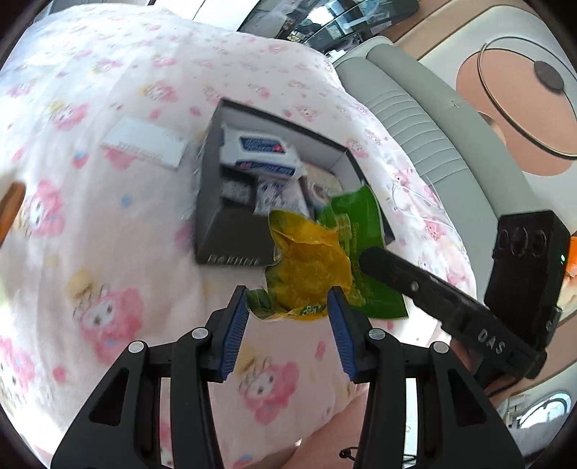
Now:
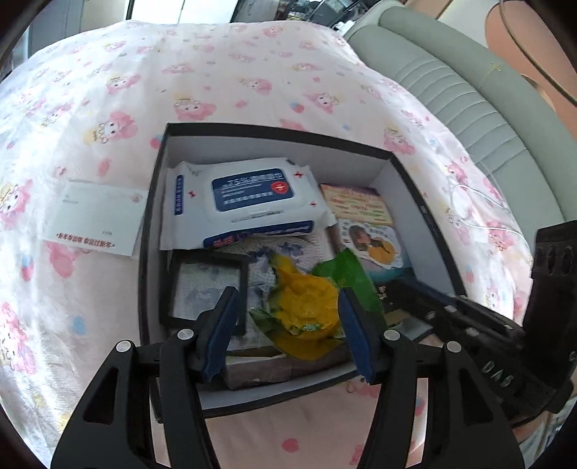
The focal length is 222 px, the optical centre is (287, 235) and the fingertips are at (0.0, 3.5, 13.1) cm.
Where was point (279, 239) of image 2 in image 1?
[273, 177]
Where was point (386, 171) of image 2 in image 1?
[343, 160]
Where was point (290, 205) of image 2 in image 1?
[282, 158]
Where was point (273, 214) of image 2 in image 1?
[273, 160]
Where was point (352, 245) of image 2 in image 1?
[314, 193]
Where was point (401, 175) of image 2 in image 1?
[354, 166]
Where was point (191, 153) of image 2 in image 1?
[229, 119]
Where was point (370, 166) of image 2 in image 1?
[332, 156]
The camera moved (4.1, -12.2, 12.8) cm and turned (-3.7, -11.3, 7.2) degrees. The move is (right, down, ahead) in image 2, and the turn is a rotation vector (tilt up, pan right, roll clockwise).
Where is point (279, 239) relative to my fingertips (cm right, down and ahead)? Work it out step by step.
Same point in image 1: (273, 177)
Lens distortion: small
Corrected for the turn = (273, 177) rotated by (3.7, 11.3, -7.2) degrees = (309, 161)
Parallax in y = 161 − 239 = -78 px
Pixels from centre = 161 − 235 = -74 px
Depth = (focal length × move down − pixels from centre × move ahead) ÷ parallax = (222 × (-12.2) − (-74) × 12.8) ÷ (-78) = (-2708.4 − (-947.2)) ÷ (-78) = -1761.2 ÷ (-78) = 22.6 cm
Right of the camera = (x − centre x) × depth ÷ focal length = (279 − 287) × 22.6 ÷ 222 = -0.8 cm
Down from the camera = (y − centre y) × depth ÷ focal length = (239 − 235) × 22.6 ÷ 222 = 0.4 cm
From the fingertips = (right, down, depth) − fingertips = (-0.8, 0.4, 22.6) − (0.0, 3.5, 13.1) = (-0.8, -3.1, 9.5) cm
Between the fingers? no
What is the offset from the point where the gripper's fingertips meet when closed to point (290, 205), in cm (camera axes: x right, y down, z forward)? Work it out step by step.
Same point in image 1: (282, 158)
Lens distortion: too large to triangulate
Estimated depth ≈ 20.6 cm
Right of the camera = (x − centre x) × depth ÷ focal length = (290 − 287) × 20.6 ÷ 222 = 0.3 cm
Down from the camera = (y − centre y) × depth ÷ focal length = (205 − 235) × 20.6 ÷ 222 = -2.8 cm
From the fingertips = (right, down, depth) − fingertips = (0.3, -2.8, 20.6) − (0.0, 3.5, 13.1) = (0.3, -6.3, 7.5) cm
Between the fingers? no
